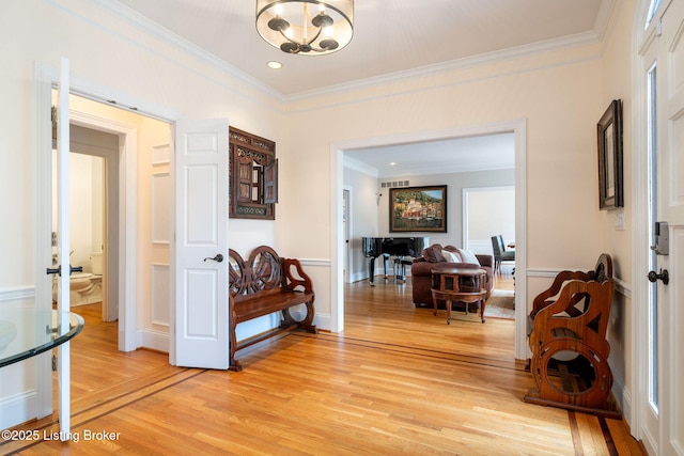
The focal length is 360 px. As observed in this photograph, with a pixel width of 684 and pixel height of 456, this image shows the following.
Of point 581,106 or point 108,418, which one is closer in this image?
point 108,418

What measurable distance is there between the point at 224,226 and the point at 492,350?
2.76 m

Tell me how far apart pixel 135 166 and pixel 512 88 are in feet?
12.2

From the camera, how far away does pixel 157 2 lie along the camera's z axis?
2.62m

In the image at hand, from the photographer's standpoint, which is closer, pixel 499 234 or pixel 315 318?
pixel 315 318

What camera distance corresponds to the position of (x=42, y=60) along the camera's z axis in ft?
7.45

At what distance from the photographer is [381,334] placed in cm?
404

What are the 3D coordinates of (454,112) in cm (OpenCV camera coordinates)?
(111, -113, 356)

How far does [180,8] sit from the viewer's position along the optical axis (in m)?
2.68

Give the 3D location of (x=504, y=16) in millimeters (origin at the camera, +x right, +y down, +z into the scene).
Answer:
(1253, -1627, 2785)

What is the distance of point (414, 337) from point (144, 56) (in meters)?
3.62

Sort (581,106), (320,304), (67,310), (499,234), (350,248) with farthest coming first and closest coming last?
(499,234) > (350,248) > (320,304) > (581,106) > (67,310)

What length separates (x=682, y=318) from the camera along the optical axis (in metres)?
1.46

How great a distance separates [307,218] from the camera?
14.2ft

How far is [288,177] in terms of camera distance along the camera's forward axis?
4.43 metres

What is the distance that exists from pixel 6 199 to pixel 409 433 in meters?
2.73

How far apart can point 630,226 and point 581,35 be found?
182 centimetres

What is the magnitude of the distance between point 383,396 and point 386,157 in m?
5.91

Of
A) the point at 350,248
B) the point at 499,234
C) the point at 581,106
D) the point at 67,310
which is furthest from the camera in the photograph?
the point at 499,234

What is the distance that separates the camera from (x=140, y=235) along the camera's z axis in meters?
3.66

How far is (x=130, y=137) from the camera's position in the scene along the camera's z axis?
3607 mm

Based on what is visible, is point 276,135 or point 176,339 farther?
point 276,135

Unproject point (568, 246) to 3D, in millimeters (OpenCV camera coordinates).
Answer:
(1928, 155, 3090)
